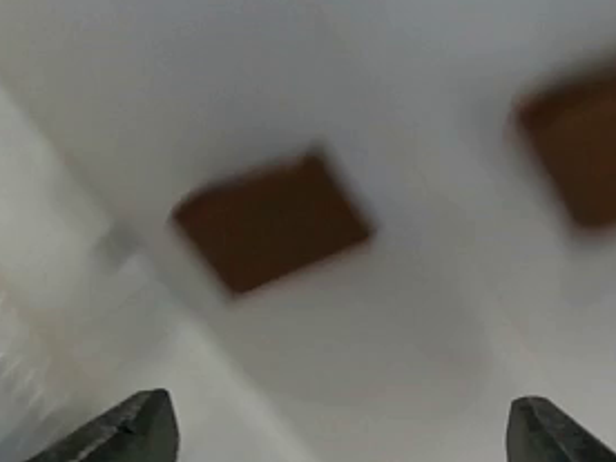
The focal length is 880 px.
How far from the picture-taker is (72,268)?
0.579 feet

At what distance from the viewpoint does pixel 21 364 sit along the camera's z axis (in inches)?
6.68

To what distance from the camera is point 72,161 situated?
172 mm

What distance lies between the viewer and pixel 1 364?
0.547ft

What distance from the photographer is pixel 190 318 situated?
0.190 m

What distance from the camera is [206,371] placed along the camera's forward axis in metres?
0.195

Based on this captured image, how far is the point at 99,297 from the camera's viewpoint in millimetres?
180

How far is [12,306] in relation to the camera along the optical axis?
0.171 m

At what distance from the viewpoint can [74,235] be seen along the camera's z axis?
0.578ft
